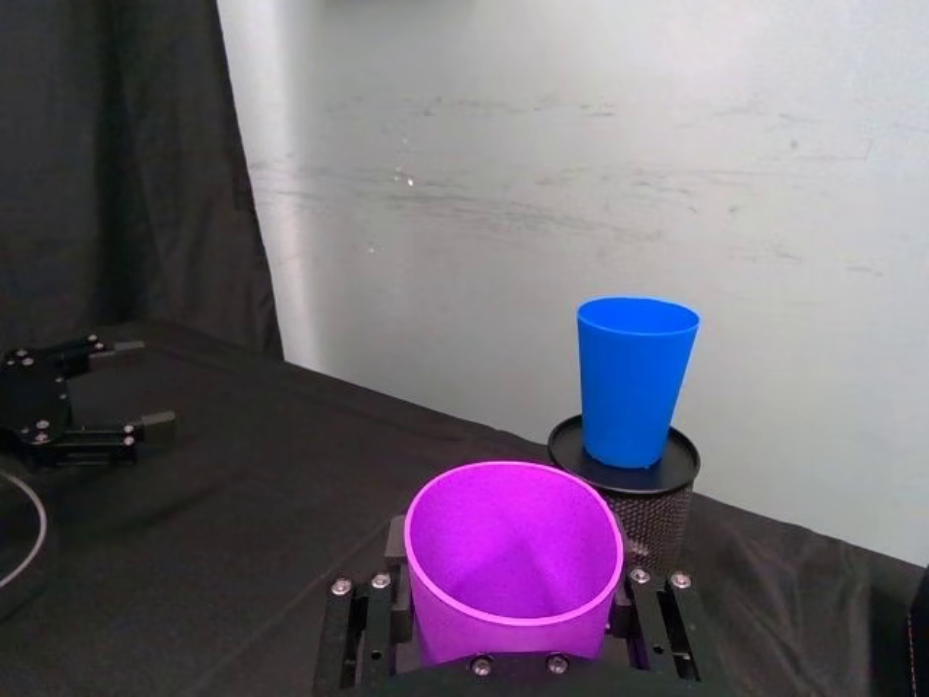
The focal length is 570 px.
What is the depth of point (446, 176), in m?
0.823
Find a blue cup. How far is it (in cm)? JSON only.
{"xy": [636, 340], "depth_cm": 27.5}
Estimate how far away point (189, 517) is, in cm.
42.0
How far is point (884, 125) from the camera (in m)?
0.543
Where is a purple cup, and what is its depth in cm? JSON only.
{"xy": [514, 545], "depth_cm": 16.3}
